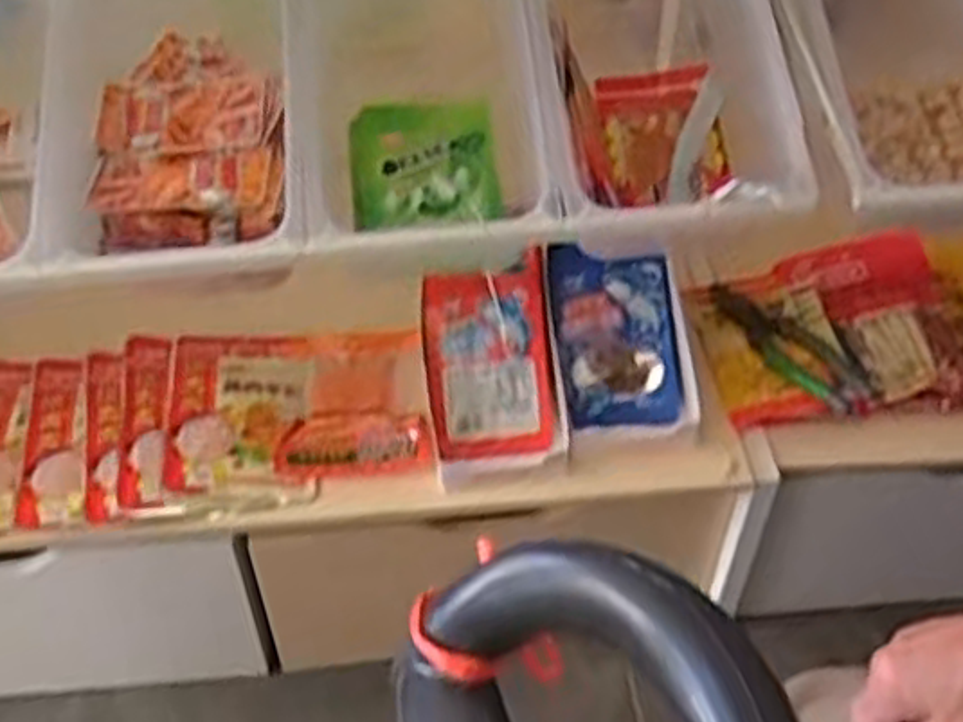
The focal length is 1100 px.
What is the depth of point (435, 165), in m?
0.98
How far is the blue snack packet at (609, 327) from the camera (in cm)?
108.8
